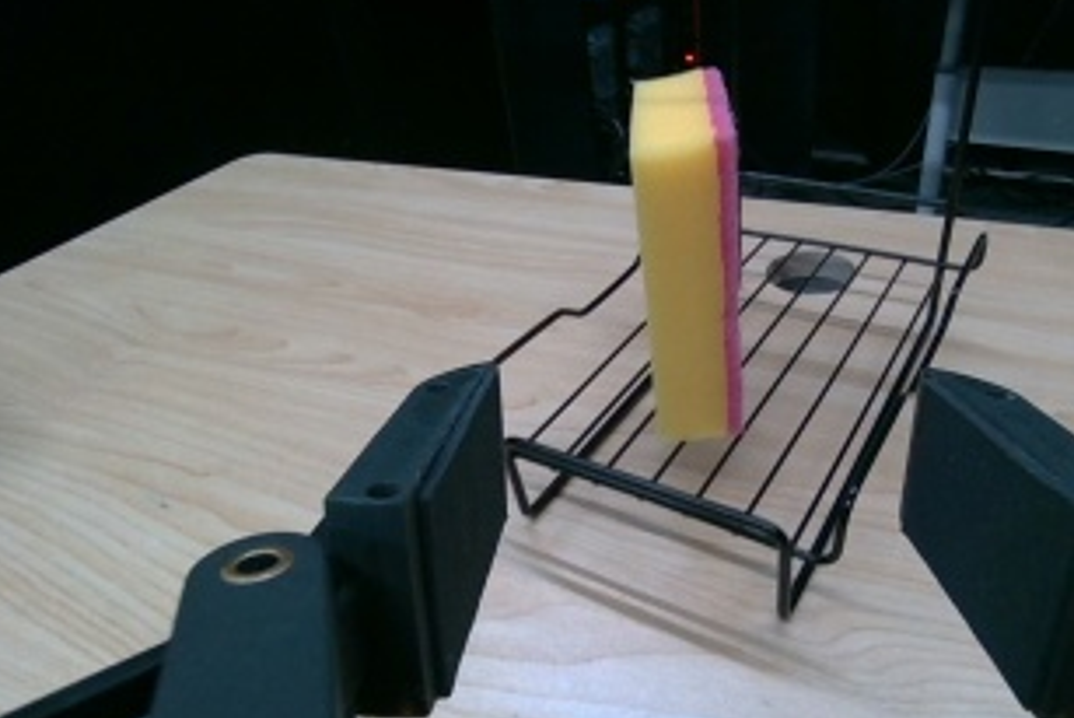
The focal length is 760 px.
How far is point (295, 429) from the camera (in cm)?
36.4
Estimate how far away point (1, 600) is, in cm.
29.7
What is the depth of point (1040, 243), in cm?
42.7
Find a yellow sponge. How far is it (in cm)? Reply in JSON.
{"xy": [683, 260], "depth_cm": 22.8}
